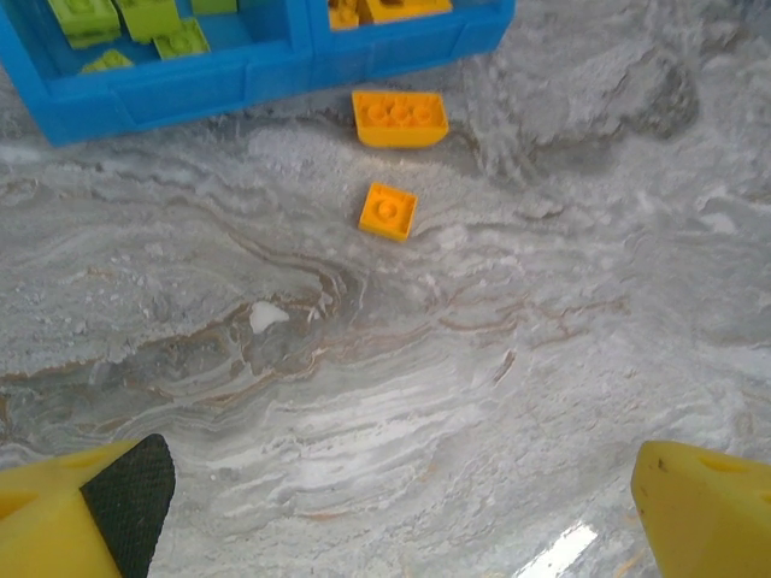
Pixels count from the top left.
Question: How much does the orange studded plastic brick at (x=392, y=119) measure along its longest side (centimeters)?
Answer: 6.3 cm

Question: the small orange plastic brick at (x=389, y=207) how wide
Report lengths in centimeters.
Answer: 3.2 cm

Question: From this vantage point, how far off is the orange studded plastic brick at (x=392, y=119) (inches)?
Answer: 12.7 in

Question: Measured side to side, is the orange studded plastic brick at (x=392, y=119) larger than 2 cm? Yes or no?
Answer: yes

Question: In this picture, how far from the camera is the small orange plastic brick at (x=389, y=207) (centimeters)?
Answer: 30.7 cm

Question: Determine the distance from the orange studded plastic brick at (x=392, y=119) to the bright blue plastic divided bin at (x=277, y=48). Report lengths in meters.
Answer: 0.086 m

